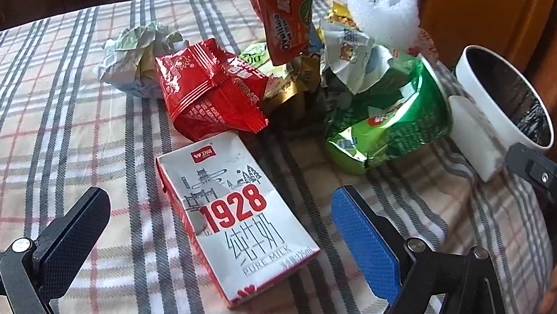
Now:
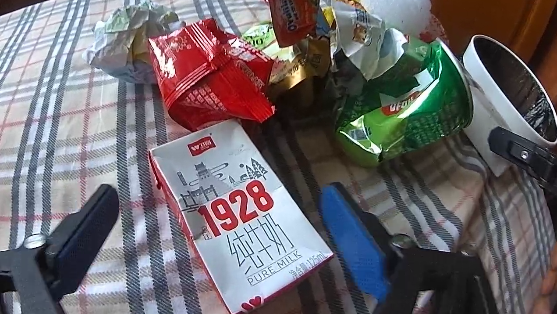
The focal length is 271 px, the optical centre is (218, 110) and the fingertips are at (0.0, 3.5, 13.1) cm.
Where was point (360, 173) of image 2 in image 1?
[349, 180]
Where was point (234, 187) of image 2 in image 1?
[232, 190]
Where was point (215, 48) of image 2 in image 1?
[216, 67]
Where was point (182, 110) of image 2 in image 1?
[185, 122]
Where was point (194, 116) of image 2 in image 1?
[196, 128]
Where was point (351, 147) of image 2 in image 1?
[339, 156]
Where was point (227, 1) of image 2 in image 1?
[228, 19]
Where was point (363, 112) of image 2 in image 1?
[351, 123]
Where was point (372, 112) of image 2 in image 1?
[359, 123]
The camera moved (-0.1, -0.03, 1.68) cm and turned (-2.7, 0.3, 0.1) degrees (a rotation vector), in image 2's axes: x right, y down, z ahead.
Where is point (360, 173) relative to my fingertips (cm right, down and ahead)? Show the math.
Same point in image 1: (349, 180)
Lens distortion: too large to triangulate
Estimated depth ~ 14.8 cm
Right of the camera ~ 8.8 cm
Down from the camera ~ 3.9 cm
From the fingertips = (right, down, depth) - fingertips = (8.8, 3.9, 14.8) - (0.0, 3.5, 13.1) = (8.8, 0.4, 1.7) cm
Between the fingers? no
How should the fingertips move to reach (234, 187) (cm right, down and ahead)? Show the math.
Same point in image 1: (232, 190)
Lens distortion: small
Without the rotation = (232, 190) rotated by (2.7, -0.3, -0.1) degrees = (231, 176)
Shift in y = 176 - 187 = -11 px
Pixels from centre = 176 - 110 = 66 px
Depth = (focal length * move down - pixels from centre * move ahead) / shift = (271 * (-0.03) - 66 * 1.68) / (-11) = (-8.13 - 110.88) / (-11) = -119.01 / (-11) = 10.8 cm
Right of the camera = (x - centre x) * depth / focal length = (234 - 218) * 10.8 / 271 = 0.6 cm
Down from the camera = (y - centre y) * depth / focal length = (187 - 110) * 10.8 / 271 = 3.1 cm
From the fingertips = (right, down, depth) - fingertips = (0.6, 3.1, 10.8) - (0.0, 3.5, 13.1) = (0.6, -0.4, -2.3) cm
Between the fingers? yes
